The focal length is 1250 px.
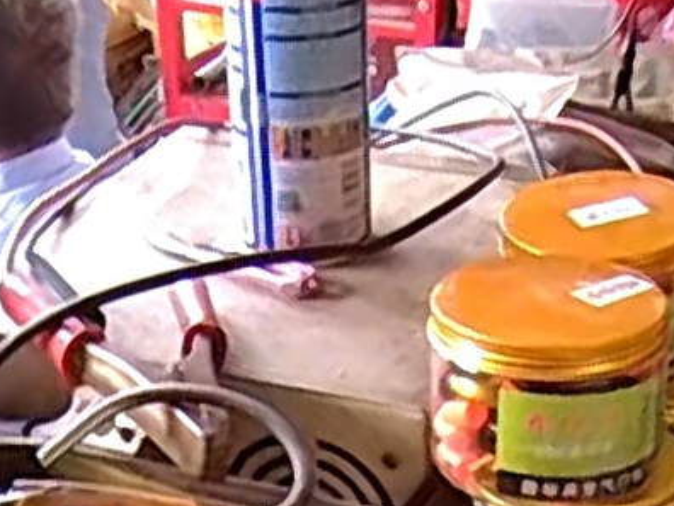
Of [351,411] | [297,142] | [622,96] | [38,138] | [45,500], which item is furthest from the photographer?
[38,138]

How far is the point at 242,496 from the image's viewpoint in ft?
1.50

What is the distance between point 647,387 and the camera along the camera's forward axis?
1.413 ft

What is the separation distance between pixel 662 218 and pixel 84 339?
0.23m

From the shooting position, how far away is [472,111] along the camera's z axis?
83.8 centimetres

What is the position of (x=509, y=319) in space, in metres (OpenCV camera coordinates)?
(0.060, 0.023, 0.435)

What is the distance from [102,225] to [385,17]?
0.55 meters

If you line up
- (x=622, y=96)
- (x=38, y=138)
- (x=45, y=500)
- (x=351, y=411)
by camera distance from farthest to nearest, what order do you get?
(x=38, y=138)
(x=622, y=96)
(x=351, y=411)
(x=45, y=500)

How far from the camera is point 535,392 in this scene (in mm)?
416

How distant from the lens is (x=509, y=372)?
1.364 ft

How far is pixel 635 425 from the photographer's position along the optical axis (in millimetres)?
430

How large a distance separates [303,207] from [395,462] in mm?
139

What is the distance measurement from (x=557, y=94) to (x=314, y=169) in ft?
0.95

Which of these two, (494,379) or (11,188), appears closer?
(494,379)

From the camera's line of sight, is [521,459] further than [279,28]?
No

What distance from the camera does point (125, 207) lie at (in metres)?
0.67

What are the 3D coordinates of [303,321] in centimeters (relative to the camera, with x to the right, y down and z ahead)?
(-1.4, 3.0, 55.0)

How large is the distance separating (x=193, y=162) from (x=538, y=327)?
343 millimetres

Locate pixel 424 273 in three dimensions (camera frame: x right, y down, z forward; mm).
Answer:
(41, 10, 589)

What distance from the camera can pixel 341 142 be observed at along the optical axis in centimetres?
57.0

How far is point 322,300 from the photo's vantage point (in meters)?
0.57

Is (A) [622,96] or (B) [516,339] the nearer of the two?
(B) [516,339]

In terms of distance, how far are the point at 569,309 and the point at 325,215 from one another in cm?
17.3
